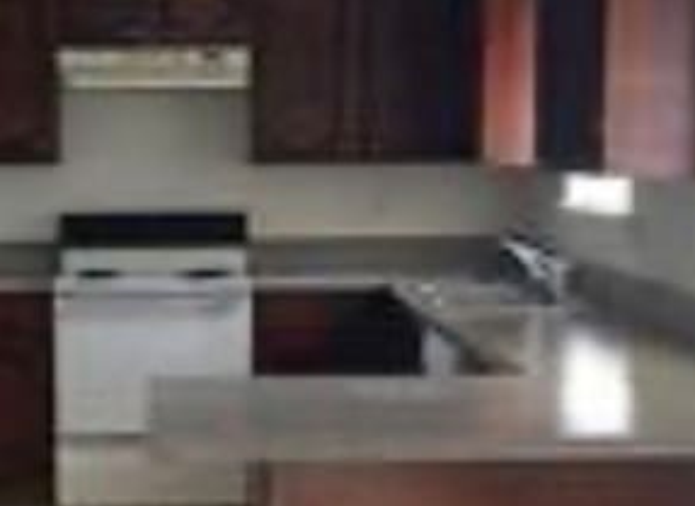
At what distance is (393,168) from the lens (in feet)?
26.5

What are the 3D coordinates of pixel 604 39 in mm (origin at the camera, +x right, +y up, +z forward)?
(647, 537, 4937)

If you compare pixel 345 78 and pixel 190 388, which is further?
pixel 345 78

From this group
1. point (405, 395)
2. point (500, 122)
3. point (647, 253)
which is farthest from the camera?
point (500, 122)

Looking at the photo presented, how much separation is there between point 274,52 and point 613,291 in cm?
221

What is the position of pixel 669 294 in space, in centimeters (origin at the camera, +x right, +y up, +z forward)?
(90, -12, 544)

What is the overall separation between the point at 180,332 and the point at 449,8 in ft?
5.61

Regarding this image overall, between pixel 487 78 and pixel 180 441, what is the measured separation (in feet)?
12.8

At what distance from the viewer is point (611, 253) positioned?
6275 millimetres

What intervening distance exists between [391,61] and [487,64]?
663 millimetres

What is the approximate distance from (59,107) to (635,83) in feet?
10.9

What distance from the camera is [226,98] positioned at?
8.02 metres

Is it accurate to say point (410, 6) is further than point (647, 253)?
Yes

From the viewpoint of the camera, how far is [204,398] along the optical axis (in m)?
4.02

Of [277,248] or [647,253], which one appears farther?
[277,248]

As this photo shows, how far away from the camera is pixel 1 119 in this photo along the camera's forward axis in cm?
761

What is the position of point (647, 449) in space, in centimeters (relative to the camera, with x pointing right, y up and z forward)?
(56, -37, 361)

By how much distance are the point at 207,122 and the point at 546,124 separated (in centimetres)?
257

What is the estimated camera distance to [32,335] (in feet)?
24.3

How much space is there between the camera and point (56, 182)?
26.1 ft

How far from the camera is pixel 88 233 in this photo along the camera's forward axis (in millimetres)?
7803

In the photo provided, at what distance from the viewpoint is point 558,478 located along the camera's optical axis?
3.71 m

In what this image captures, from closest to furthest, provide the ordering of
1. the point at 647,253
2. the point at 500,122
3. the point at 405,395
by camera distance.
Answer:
1. the point at 405,395
2. the point at 647,253
3. the point at 500,122
